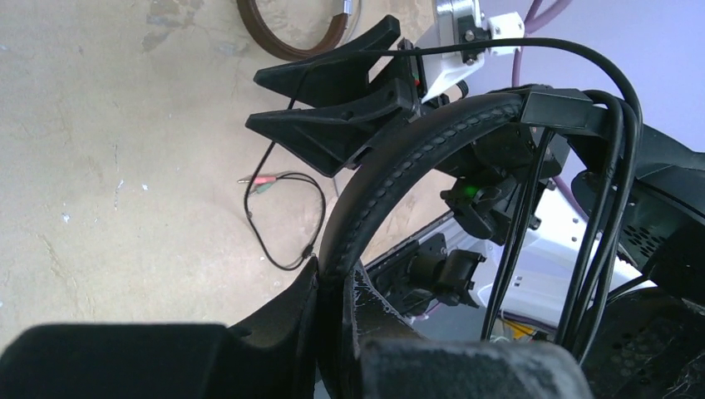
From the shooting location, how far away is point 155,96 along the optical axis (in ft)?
1.223

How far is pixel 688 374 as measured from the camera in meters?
0.147

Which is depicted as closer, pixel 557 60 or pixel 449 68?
pixel 449 68

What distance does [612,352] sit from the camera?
0.163 metres

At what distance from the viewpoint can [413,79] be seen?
247mm

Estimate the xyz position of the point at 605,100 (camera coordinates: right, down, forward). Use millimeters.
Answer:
(80, -33, 115)

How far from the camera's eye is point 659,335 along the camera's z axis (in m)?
0.156

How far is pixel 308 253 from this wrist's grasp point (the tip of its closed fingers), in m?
0.382

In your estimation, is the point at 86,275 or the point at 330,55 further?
the point at 86,275

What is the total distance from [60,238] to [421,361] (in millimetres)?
412

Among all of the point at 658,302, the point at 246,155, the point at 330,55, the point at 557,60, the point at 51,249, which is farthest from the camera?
the point at 557,60

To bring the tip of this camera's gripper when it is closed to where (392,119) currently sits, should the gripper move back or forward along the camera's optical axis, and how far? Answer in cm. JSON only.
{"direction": "forward", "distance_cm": 9.4}

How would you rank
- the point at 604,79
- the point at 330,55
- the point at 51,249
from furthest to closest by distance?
1. the point at 604,79
2. the point at 51,249
3. the point at 330,55

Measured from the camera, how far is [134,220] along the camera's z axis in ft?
1.213

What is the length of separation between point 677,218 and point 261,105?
0.426 meters

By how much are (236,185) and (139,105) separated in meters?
0.133

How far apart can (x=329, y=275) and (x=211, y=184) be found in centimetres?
35.4

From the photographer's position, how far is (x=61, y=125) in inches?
12.73

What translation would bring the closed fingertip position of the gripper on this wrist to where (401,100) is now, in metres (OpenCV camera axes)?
(0.035, -0.091, 0.082)

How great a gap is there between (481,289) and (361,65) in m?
0.385

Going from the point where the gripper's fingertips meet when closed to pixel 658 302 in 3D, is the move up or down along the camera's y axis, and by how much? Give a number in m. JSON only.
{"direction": "down", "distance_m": 0.022}

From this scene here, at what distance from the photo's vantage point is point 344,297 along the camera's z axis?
0.096 meters

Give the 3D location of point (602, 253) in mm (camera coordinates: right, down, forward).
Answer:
(77, 16, 112)

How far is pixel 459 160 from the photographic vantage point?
0.320 m

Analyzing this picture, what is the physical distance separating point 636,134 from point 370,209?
8.7 cm

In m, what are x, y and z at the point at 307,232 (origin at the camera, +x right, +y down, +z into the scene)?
(-0.073, 0.042, 0.517)
